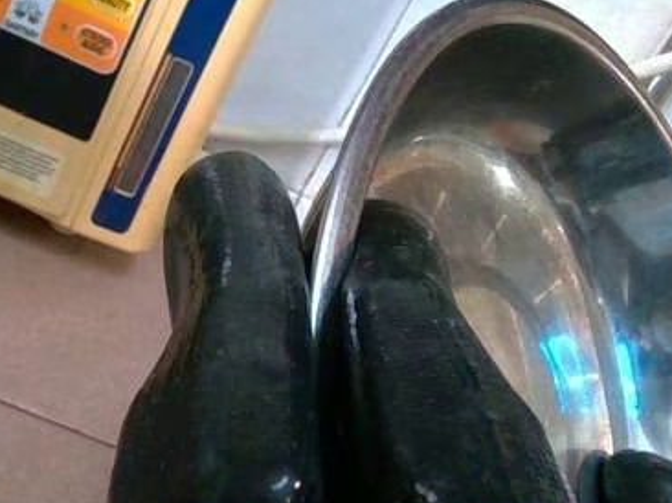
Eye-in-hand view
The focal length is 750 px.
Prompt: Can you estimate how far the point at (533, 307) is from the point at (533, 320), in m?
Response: 0.003 m

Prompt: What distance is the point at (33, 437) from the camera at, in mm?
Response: 249 mm

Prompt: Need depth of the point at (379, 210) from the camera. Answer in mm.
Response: 97 mm

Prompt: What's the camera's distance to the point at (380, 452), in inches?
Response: 2.5 in

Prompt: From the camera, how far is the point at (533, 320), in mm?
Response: 203 mm

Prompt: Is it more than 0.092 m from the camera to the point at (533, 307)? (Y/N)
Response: Y

